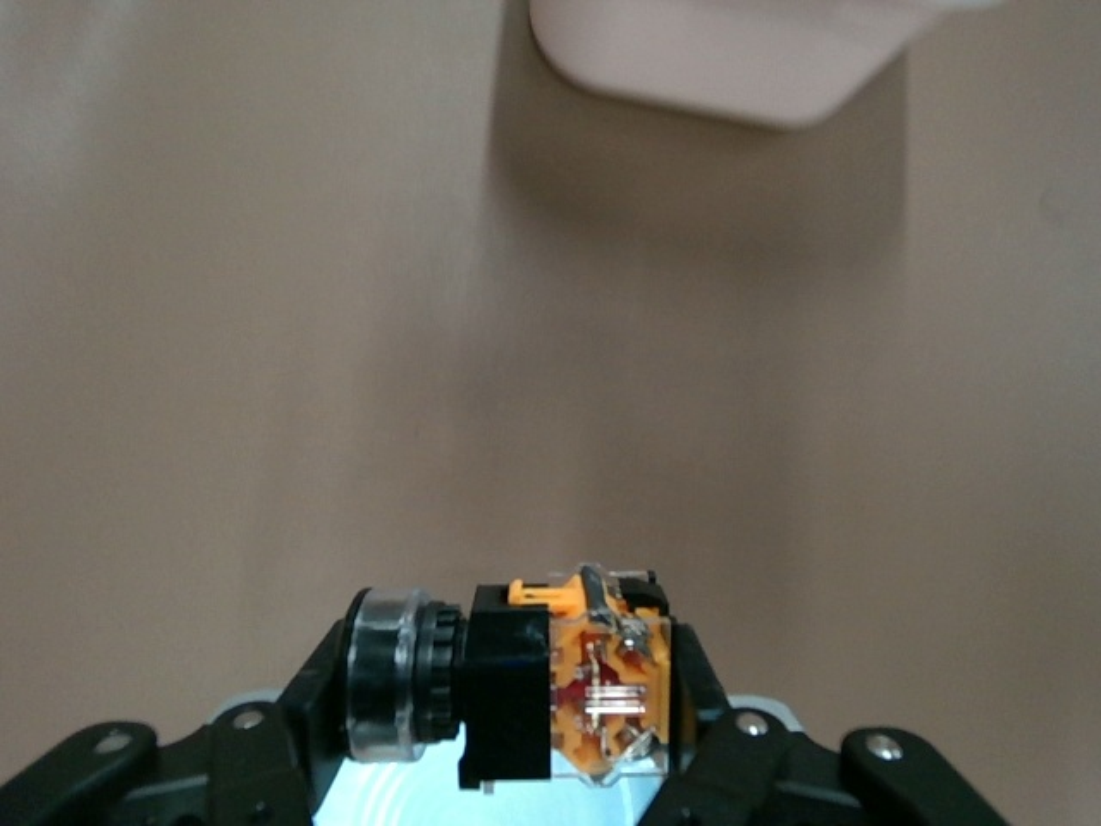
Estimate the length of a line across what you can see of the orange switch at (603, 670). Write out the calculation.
Physical size ≈ 4.1 cm
Edges: (579, 570), (627, 771)
Apparent size = sqrt((627 - 579)^2 + (771 - 570)^2) = 207 px
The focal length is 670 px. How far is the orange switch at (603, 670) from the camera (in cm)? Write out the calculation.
Distance = focal length * physical size / apparent size = 670 * 4.1 / 207 = 13.3 cm
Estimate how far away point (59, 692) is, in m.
0.30
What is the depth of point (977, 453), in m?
0.39
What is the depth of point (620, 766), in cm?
13.0
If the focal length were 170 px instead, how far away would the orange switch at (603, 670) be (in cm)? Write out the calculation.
Distance = focal length * physical size / apparent size = 170 * 4.1 / 207 = 3.4 cm
